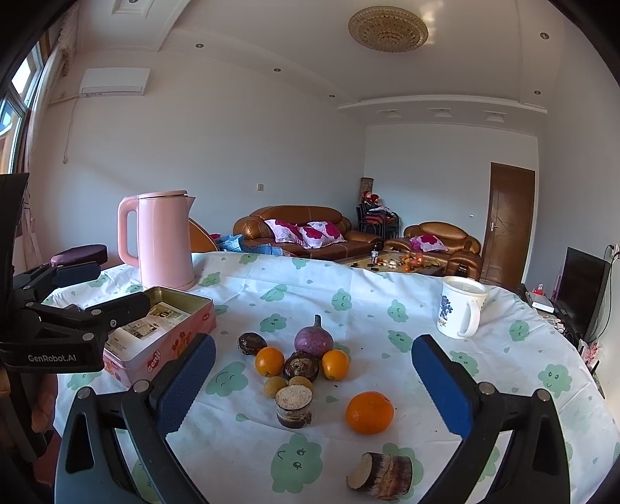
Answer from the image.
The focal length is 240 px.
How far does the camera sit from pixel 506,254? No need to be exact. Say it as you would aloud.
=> Three hundred seven centimetres.
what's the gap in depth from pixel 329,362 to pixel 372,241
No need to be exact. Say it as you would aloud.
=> Three hundred twenty-four centimetres.
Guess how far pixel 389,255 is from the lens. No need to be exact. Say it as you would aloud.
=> Two hundred forty-three centimetres.
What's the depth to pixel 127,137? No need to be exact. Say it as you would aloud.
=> One hundred fifty-nine centimetres.
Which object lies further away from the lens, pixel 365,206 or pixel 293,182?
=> Pixel 365,206.
